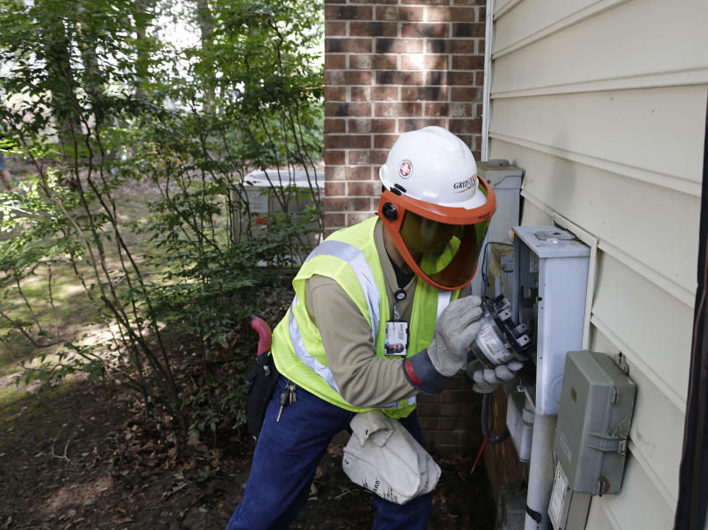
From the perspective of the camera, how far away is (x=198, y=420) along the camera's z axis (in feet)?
13.9

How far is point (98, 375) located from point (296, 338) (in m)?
1.89

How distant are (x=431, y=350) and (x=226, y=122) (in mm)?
3807

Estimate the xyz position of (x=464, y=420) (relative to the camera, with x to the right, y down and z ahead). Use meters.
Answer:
(0.77, 1.09, 3.96)

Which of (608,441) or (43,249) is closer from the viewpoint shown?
(608,441)

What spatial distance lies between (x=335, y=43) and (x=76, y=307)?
4776 millimetres

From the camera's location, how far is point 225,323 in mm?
3947

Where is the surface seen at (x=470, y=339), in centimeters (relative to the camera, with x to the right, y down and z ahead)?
(39, 25, 188)

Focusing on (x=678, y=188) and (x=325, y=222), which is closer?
(x=678, y=188)

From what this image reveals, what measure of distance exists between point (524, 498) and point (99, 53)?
12.2 ft

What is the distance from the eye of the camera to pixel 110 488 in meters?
3.87

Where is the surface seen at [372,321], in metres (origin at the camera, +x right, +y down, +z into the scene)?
(0.07, 0.22, 2.27)

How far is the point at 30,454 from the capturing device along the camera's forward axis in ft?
13.8

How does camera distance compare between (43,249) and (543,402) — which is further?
(43,249)

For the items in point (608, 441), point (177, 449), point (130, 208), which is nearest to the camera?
point (608, 441)

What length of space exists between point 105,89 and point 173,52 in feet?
2.74

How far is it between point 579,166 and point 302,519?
2.72 m

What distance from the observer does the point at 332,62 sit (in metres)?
3.52

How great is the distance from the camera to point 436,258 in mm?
2371

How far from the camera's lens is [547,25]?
2300 mm

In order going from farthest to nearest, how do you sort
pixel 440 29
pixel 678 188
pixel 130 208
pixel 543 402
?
pixel 130 208 → pixel 440 29 → pixel 543 402 → pixel 678 188

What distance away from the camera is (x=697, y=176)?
1.21m

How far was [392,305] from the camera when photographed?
2364 mm
